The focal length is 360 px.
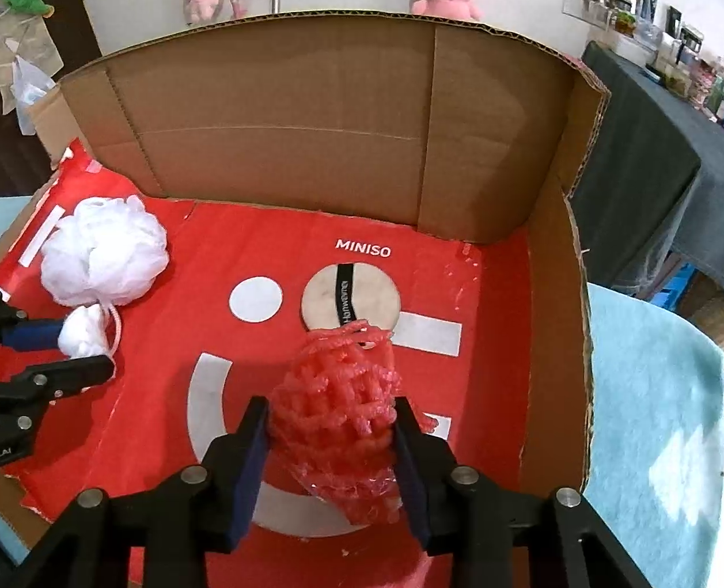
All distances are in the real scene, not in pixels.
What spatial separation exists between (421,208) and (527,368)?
115 millimetres

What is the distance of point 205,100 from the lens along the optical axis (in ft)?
0.59

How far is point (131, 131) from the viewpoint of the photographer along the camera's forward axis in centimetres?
20.7

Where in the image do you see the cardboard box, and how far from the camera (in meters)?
(317, 122), 0.185 meters

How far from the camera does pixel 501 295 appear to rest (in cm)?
19.8

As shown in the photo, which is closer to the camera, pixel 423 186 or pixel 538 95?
pixel 538 95

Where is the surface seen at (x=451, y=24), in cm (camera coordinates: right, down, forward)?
(4.3, -12.0, 12.2)

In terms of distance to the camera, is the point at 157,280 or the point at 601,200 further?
the point at 601,200

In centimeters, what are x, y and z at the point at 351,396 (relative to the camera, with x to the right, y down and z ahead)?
(-0.3, 2.8, 9.4)

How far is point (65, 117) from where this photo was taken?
0.19 metres

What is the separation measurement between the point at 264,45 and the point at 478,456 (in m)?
0.23

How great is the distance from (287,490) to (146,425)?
86 millimetres

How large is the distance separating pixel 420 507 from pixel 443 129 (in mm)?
170

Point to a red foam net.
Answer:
(336, 409)

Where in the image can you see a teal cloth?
[656, 409]

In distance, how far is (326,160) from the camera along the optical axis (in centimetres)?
20.7

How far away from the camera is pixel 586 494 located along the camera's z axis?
0.14 m

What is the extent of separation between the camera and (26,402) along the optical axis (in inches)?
3.76

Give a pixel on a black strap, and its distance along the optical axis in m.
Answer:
[345,295], 0.195 m

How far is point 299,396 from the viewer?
0.10m

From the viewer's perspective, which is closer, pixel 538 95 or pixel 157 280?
pixel 538 95
